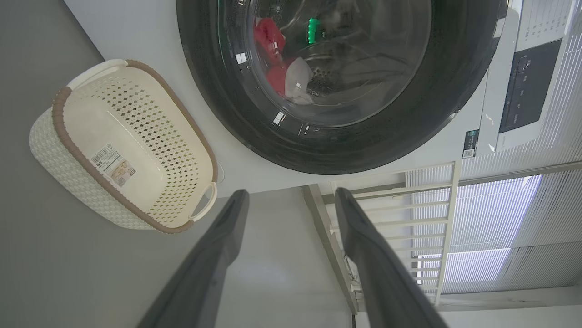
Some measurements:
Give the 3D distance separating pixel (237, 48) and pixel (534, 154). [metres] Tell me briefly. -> Close to 1.79 m.
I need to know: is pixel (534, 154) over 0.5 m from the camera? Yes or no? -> Yes
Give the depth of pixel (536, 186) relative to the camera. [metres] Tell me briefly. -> I'd estimate 1.39 m.
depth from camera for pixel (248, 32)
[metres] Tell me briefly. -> Pixel (248, 32) sits about 0.39 m away.
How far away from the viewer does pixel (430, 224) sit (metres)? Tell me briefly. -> 1.75 m, roughly.
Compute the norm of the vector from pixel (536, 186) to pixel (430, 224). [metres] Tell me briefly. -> roughly 0.71 m
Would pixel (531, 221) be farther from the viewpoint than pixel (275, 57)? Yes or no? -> Yes
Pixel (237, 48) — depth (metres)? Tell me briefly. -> Pixel (237, 48) sits about 0.38 m away.
